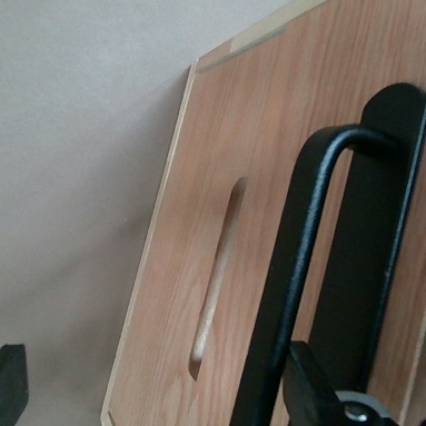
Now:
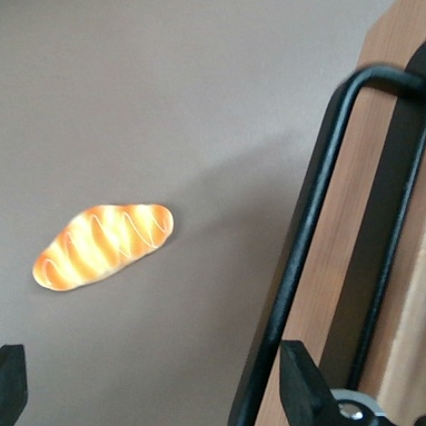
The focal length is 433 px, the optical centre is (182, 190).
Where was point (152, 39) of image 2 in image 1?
out of view
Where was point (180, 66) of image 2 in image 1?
out of view
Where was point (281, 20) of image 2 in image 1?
out of view
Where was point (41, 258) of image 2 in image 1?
out of view
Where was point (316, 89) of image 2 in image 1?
out of view
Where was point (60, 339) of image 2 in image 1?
out of view
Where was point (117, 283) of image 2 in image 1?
out of view
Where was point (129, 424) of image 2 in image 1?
out of view
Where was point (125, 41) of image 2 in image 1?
out of view
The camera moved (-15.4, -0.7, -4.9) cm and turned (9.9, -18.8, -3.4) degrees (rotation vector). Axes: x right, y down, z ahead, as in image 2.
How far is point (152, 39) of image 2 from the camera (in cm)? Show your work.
Same point in image 1: out of view, so can't triangulate
Depth by eye ≈ 42.9 cm
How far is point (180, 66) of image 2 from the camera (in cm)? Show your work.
Same point in image 1: out of view, so can't triangulate
Depth by eye ≈ 42.7 cm
